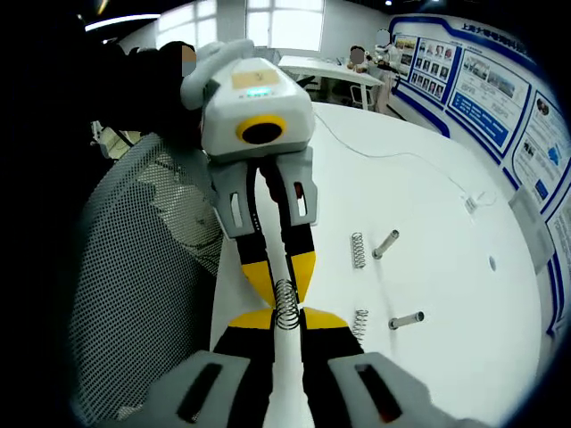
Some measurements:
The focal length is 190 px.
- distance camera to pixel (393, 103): 2873 mm
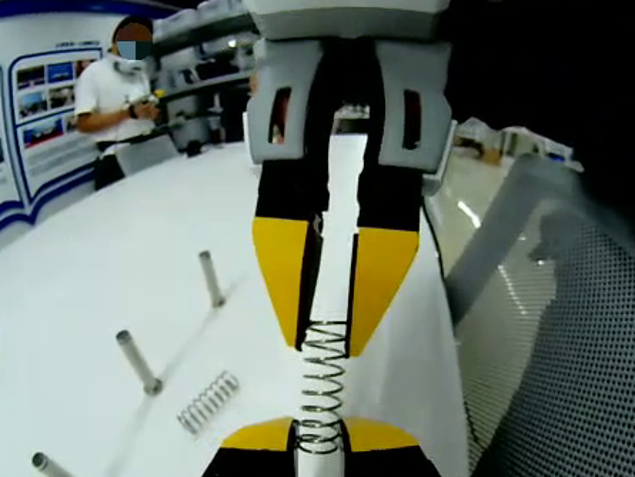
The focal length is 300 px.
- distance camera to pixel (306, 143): 108 mm
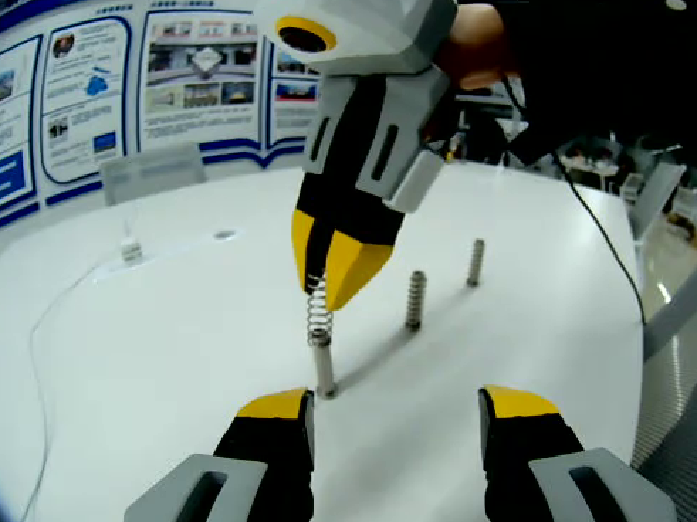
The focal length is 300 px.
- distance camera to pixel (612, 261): 391 mm
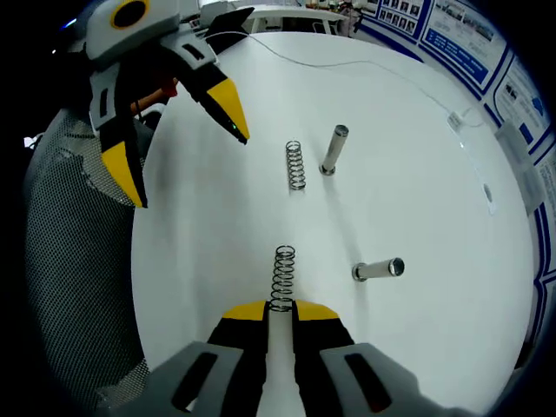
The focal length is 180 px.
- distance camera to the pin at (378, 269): 106 mm
